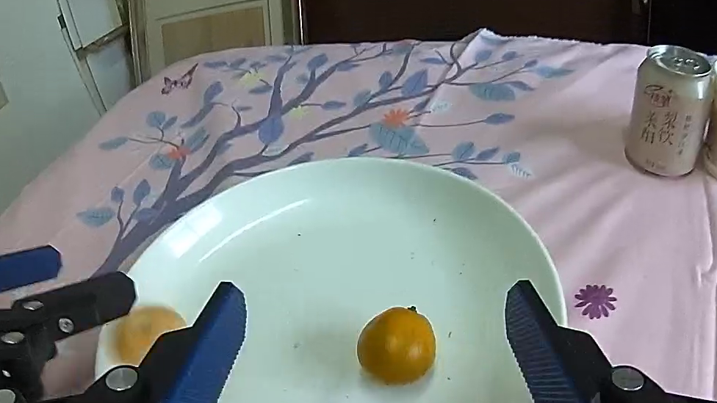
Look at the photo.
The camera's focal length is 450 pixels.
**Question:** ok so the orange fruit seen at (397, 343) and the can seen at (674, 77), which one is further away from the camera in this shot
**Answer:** I'd go with the can.

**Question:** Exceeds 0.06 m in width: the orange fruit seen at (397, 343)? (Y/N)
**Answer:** N

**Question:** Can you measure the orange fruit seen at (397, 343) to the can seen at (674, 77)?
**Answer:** Just about 25.8 cm.

